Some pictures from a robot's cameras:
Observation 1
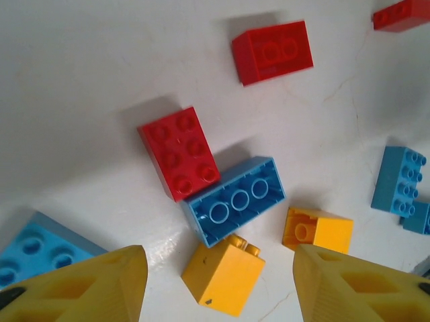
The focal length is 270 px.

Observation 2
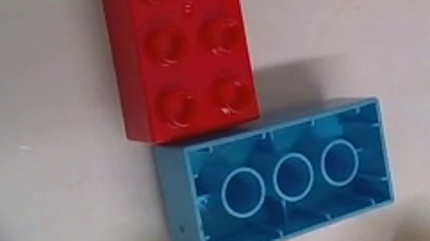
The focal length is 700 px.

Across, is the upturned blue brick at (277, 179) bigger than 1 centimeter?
yes
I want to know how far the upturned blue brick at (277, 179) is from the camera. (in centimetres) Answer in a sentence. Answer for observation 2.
The camera's distance to the upturned blue brick at (277, 179) comes out to 19.6 centimeters.
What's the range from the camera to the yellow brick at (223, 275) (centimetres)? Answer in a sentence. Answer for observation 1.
The distance from the camera to the yellow brick at (223, 275) is 15.5 centimeters.
